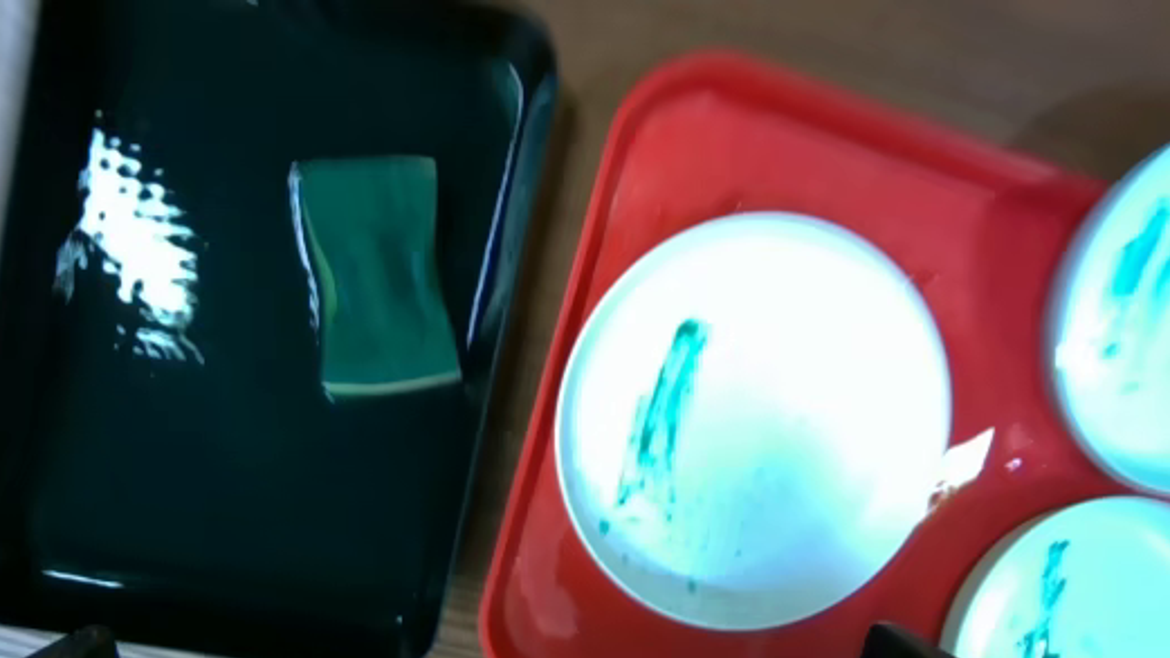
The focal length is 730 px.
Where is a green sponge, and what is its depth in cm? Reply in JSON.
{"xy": [364, 200], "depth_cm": 27.5}
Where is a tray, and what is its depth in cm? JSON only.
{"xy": [739, 138], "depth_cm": 32.0}
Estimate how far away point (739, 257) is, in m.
0.31
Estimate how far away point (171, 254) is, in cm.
29.6
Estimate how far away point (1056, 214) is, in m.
0.34
